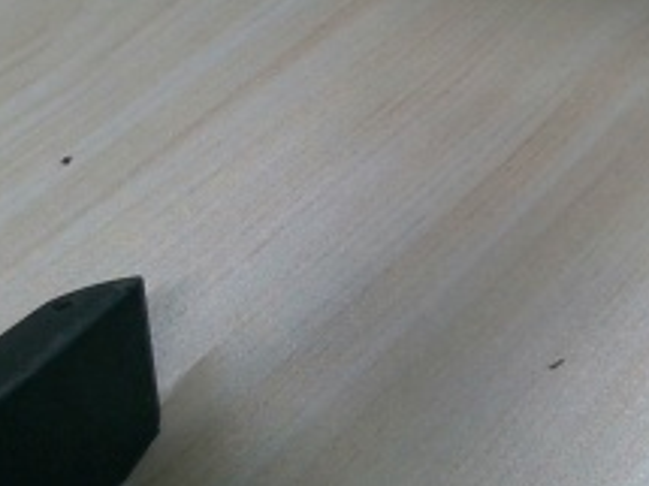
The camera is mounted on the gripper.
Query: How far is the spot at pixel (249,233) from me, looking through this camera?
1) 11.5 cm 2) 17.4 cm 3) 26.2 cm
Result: 1
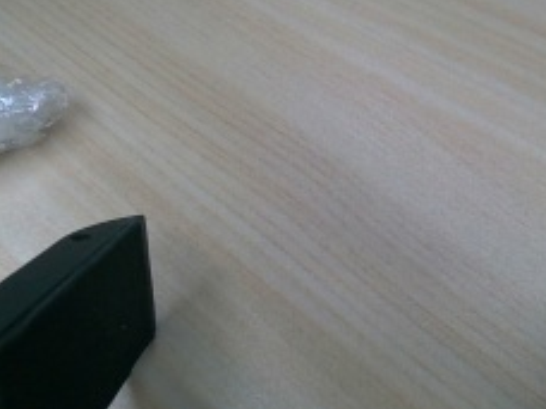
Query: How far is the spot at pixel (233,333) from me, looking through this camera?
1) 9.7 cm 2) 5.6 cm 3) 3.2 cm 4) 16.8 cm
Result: 1
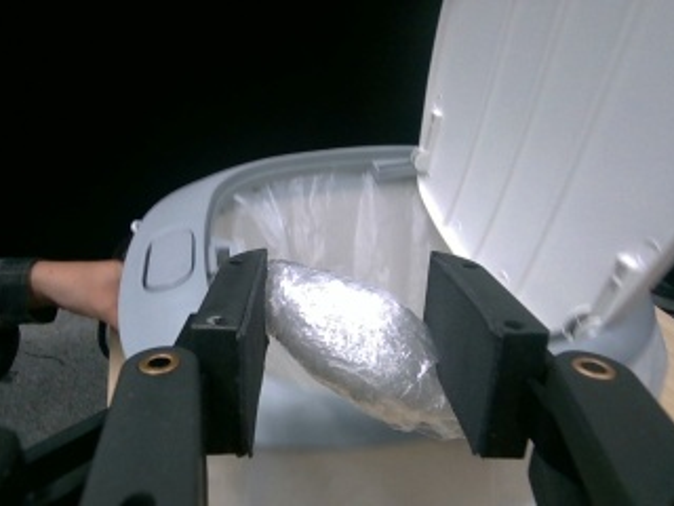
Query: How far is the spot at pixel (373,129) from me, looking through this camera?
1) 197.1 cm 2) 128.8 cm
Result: 2
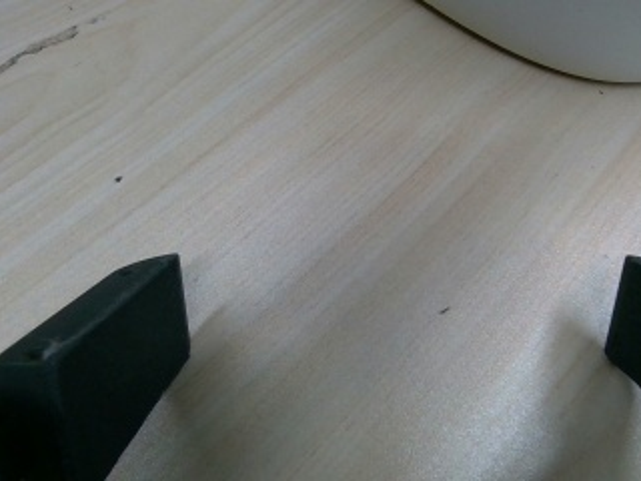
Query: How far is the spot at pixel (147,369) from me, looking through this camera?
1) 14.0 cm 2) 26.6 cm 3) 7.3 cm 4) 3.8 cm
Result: 3
